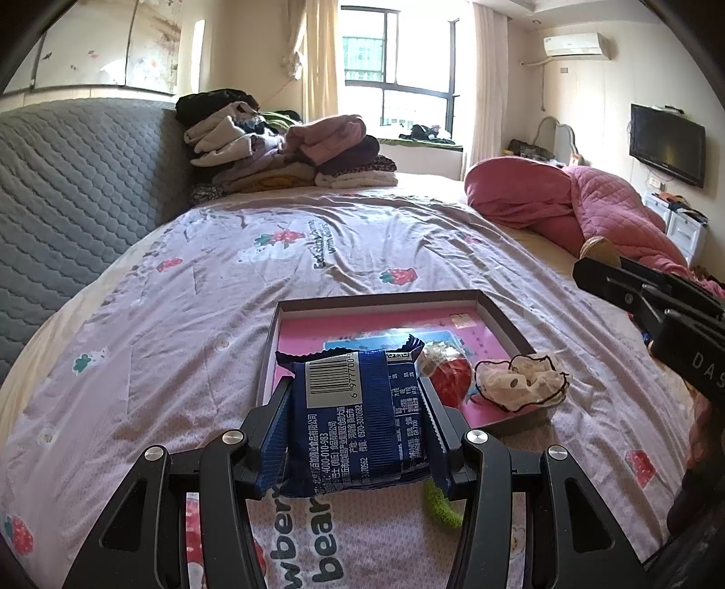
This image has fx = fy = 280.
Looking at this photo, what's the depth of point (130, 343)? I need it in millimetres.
306
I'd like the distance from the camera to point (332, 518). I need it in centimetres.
16.9
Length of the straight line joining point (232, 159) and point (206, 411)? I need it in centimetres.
115.2
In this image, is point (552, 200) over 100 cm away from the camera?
no
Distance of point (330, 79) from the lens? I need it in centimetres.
183.7
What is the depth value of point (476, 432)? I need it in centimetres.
7.8
